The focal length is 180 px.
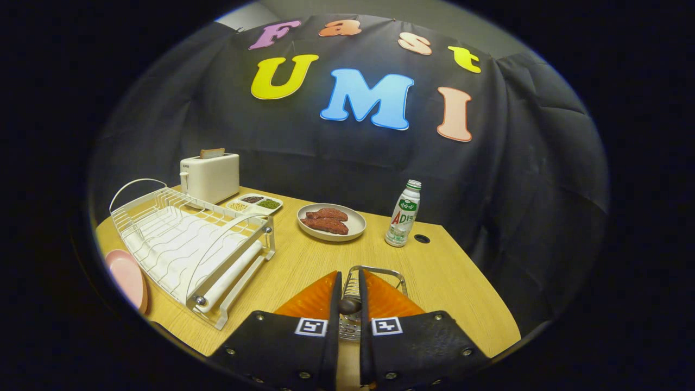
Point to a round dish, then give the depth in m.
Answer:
(327, 236), 0.414 m

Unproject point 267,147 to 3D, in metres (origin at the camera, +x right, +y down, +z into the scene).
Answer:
(-0.359, -0.268, 0.660)

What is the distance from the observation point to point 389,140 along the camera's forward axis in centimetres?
63.9

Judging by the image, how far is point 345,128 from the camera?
2.077 ft

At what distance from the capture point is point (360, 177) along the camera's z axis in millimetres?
688

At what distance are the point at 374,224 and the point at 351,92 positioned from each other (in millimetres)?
594

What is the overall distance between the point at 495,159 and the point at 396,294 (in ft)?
2.909

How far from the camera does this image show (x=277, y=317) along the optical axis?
64 mm

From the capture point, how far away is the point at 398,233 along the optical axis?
0.452m

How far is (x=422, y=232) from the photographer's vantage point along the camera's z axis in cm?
59.2

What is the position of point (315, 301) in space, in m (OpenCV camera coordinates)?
(-0.022, 0.068, 0.090)

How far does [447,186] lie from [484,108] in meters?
0.507

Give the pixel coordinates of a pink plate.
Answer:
[127,278]

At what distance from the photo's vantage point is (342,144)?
652mm

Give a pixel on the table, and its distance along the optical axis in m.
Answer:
(434, 271), 0.355 m

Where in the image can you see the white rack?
(190, 245)

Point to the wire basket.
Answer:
(351,288)

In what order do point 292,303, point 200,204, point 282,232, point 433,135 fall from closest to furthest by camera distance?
point 292,303, point 200,204, point 282,232, point 433,135

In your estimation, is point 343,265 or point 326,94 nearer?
point 343,265

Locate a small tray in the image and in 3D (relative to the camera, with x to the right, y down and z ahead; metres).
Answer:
(254, 203), at (-0.323, 0.003, 0.526)

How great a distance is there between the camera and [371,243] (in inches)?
18.29

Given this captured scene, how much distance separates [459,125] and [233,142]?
1.013 metres

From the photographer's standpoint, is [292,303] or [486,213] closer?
[292,303]
